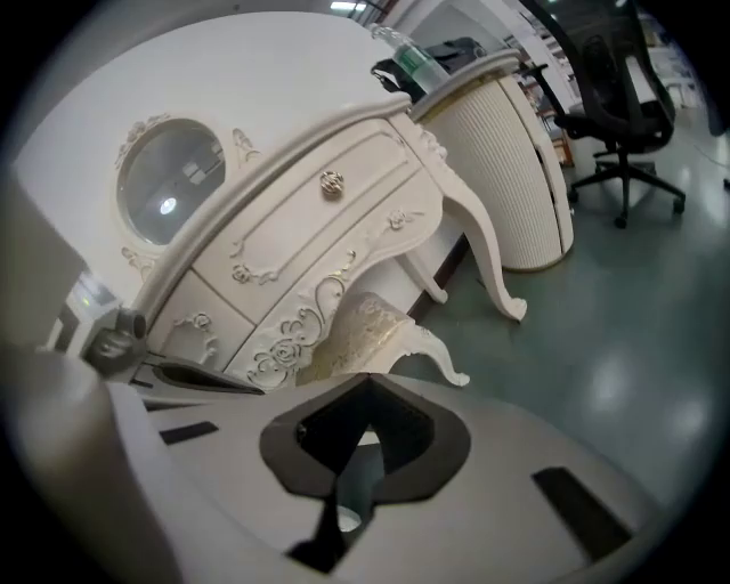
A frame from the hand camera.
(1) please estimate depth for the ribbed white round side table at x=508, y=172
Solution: about 0.389 m
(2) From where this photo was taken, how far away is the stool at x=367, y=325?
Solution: about 0.385 m
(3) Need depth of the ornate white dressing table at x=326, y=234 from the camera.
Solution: about 0.221 m
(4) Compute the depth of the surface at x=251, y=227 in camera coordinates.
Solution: about 0.184 m
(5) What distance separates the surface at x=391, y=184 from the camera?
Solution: about 0.240 m
